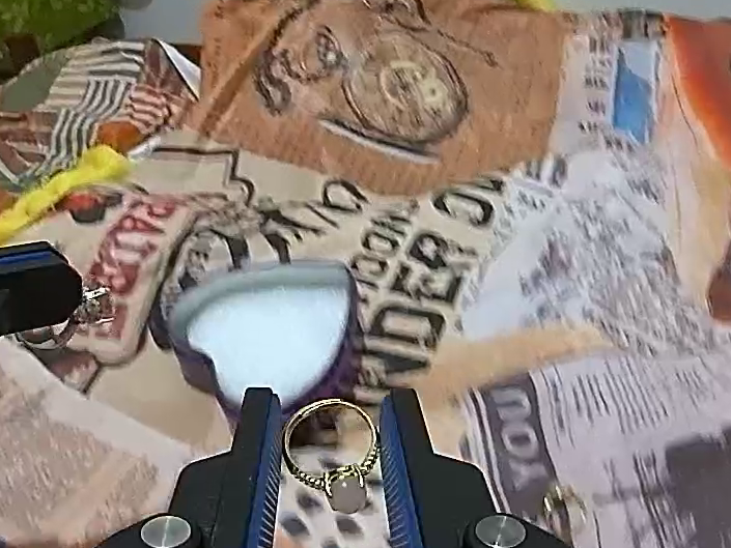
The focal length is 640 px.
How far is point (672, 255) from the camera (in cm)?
38.2
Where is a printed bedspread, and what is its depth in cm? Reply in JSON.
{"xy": [704, 398], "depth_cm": 26.4}
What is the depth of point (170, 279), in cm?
39.3
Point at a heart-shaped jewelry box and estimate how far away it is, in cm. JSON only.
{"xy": [265, 330], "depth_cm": 32.3}
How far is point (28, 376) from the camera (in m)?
0.337
